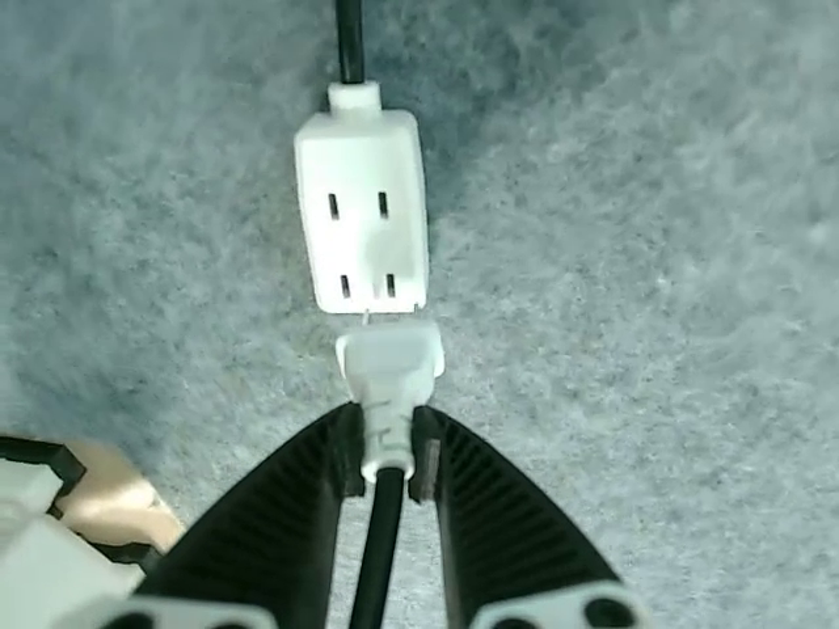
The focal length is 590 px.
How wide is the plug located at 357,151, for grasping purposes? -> 3.0cm
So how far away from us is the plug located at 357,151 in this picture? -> 13.6cm
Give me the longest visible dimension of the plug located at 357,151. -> 5.5cm
